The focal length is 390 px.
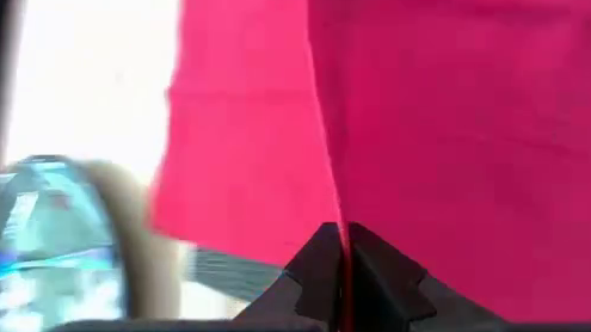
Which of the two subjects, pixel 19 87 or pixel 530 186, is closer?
pixel 530 186

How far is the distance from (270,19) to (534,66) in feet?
0.477

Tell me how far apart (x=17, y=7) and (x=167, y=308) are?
1.110ft

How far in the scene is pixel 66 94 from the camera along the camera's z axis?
1.125ft

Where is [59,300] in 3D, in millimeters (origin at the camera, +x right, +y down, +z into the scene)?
(-196, 112, 323)

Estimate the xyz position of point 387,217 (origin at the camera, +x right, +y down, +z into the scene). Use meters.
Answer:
(0.046, 0.026, 0.190)

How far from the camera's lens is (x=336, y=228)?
0.100 m

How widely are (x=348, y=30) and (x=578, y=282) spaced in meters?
0.159

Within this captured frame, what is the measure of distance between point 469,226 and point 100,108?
0.288 metres

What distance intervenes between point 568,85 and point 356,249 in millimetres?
137

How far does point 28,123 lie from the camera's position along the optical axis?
0.373m

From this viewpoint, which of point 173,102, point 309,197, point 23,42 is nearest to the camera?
point 309,197

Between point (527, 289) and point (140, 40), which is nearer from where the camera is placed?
point (527, 289)

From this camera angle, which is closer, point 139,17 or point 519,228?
point 519,228

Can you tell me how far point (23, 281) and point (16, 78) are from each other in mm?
196

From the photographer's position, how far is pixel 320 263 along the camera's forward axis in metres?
0.078

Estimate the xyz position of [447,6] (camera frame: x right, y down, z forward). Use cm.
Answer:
(7.3, -7.7, 18.4)

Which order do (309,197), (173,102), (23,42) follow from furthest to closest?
(23,42)
(173,102)
(309,197)

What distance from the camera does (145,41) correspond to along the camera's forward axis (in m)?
0.294

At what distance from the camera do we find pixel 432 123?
0.604 ft

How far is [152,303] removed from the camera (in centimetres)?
28.0

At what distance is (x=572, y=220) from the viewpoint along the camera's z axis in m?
0.157

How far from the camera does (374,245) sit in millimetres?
88
